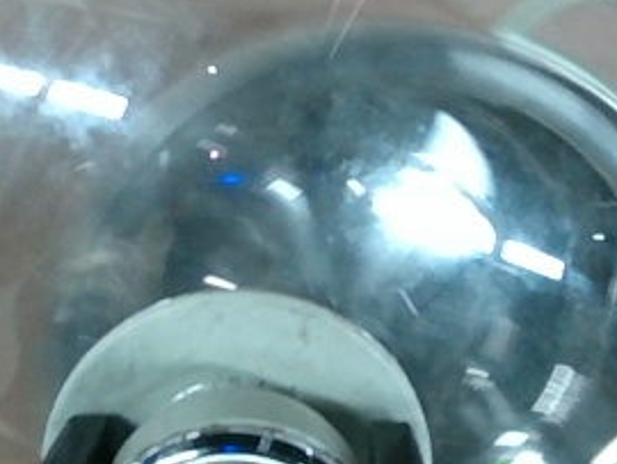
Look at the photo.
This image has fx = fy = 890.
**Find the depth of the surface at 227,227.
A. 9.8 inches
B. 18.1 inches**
A

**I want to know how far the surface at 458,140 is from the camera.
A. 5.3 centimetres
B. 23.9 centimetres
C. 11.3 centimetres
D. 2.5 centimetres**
B

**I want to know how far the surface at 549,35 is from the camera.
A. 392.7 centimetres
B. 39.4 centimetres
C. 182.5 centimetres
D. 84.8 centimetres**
B

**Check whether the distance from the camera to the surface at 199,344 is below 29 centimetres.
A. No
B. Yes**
B

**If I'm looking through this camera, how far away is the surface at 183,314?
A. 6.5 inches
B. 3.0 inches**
A

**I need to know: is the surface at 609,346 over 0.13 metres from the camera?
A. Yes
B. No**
A

